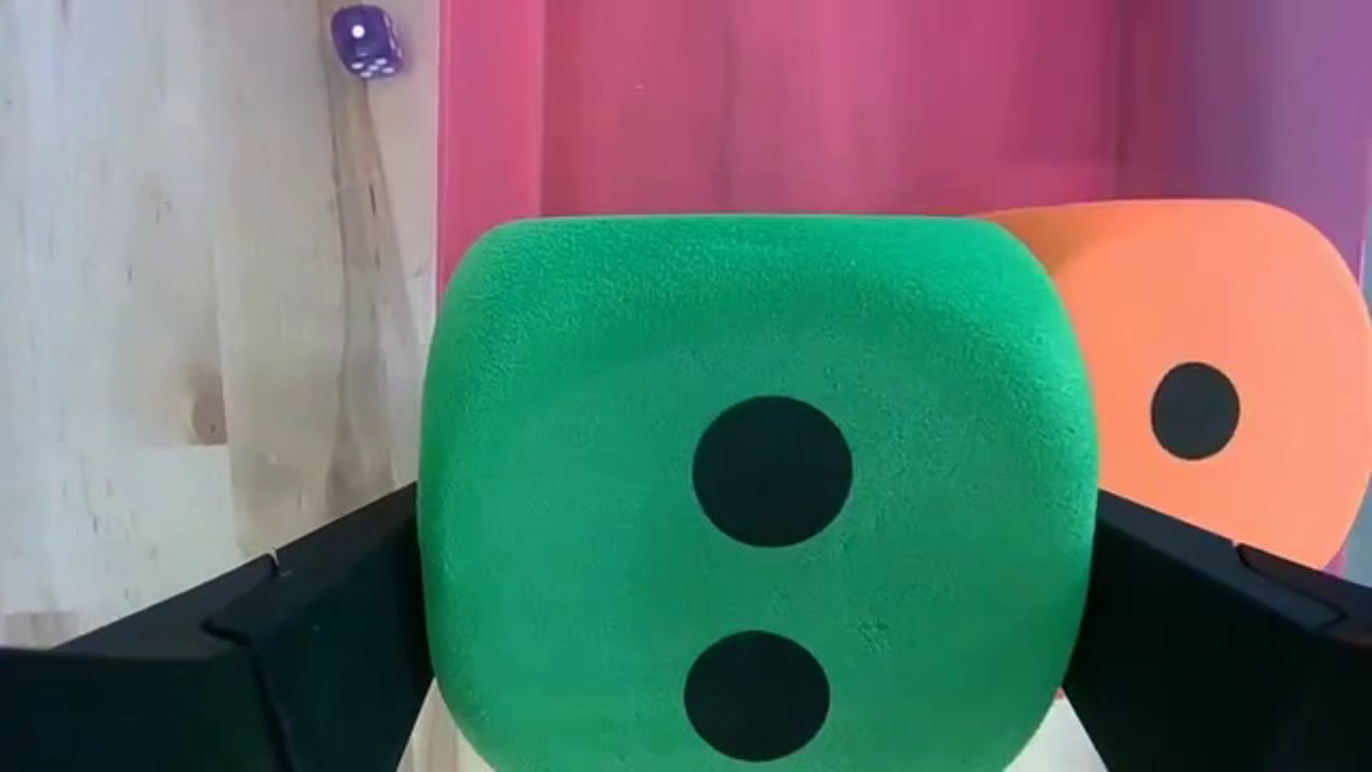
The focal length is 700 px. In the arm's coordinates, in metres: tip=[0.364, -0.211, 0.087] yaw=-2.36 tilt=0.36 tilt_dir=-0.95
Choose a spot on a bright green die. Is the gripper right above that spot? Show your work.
Bright green die: at (749, 535)
Spot straight below the gripper: (751, 503)
Offset right in the image ≈ -0.005 m
Offset up in the image ≈ 0.002 m
Image right, in the arm's axes = (cos(yaw), sin(yaw)) = (cos(-2.36), sin(-2.36)) = (-0.710, -0.704)
Image up, in the arm's axes = (-sin(yaw), cos(yaw)) = (0.704, -0.710)
Move = offset right × image right + offset up × image up = -0.005 × (-0.710, -0.704) + 0.002 × (0.704, -0.710) = (0.005, 0.002) m
Goal = tip + move = (0.364, -0.211) + (0.005, 0.002) = (0.369, -0.209) m
Length of the move = √(0.005² + 0.002²) = 0.005 m
Lined up (within 0.02 m)? 0.005 < 0.02, so yes
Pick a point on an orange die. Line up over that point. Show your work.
Orange die: at (1223, 408)
Spot straight below the gripper: (751, 503)
Offset right in the image ≈ 0.088 m
Offset up in the image ≈ 0.014 m
Image right, in the arm's axes = (cos(yaw), sin(yaw)) = (cos(-2.36), sin(-2.36)) = (-0.710, -0.704)
Image up, in the arm's axes = (-sin(yaw), cos(yaw)) = (0.704, -0.710)
Move = offset right × image right + offset up × image up = 0.088 × (-0.710, -0.704) + 0.014 × (0.704, -0.710) = (-0.053, -0.072) m
Goal = tip + move = (0.364, -0.211) + (-0.053, -0.072) = (0.311, -0.283) m
Length of the move = √((-0.053)² + (-0.072)²) = 0.089 m
Already lined up (within 0.02 m)? 0.089 ≥ 0.02, so no
